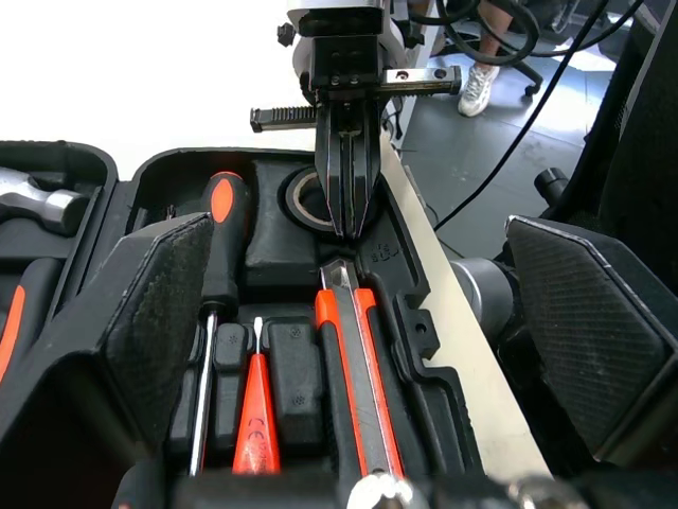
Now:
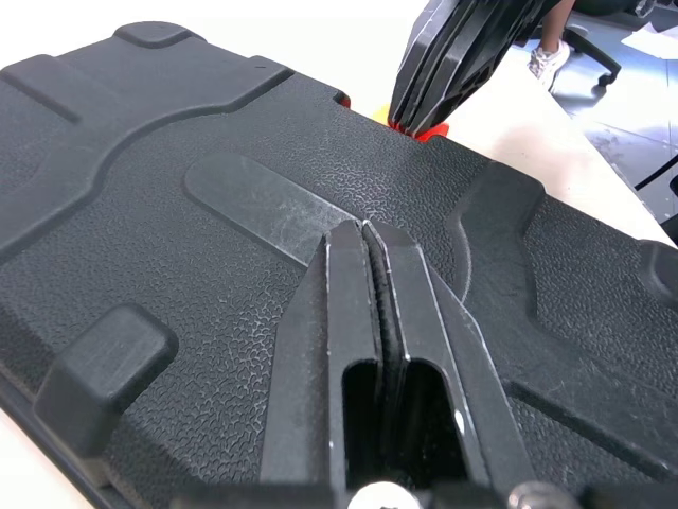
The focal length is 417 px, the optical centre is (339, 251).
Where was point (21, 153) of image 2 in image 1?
out of view
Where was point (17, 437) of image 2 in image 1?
out of view
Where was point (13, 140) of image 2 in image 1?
out of view
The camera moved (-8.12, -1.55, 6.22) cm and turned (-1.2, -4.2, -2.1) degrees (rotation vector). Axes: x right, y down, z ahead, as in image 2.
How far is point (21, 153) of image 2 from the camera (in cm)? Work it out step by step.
Same point in image 1: out of view, so can't triangulate
Depth ≈ 15.5 cm
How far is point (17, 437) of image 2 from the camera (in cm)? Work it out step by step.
Same point in image 1: out of view, so can't triangulate
Depth ≈ 13.6 cm
